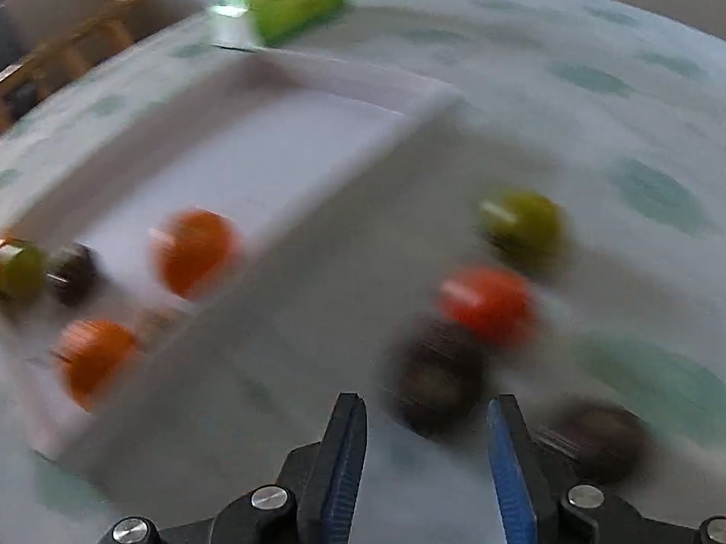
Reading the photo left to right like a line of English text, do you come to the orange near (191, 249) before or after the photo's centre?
before
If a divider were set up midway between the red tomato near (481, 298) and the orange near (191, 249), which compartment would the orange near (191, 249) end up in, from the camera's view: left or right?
left
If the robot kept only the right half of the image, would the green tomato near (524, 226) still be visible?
yes
